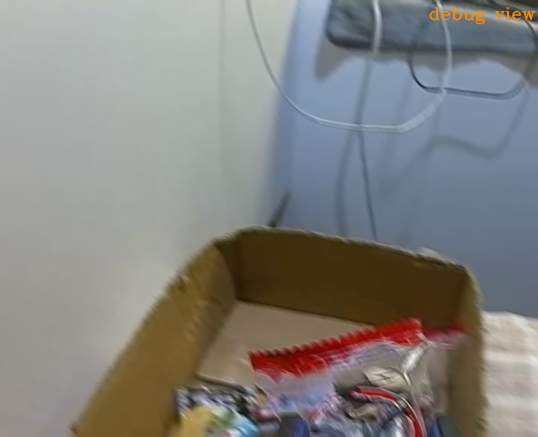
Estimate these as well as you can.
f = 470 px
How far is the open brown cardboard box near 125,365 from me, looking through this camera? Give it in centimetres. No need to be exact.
22
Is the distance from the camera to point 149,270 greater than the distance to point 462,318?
Yes
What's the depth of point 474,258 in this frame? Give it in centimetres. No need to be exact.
74
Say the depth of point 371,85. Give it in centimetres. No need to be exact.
66
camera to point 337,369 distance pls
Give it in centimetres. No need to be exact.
13
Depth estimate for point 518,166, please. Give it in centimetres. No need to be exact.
65
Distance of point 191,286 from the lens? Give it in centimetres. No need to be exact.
28
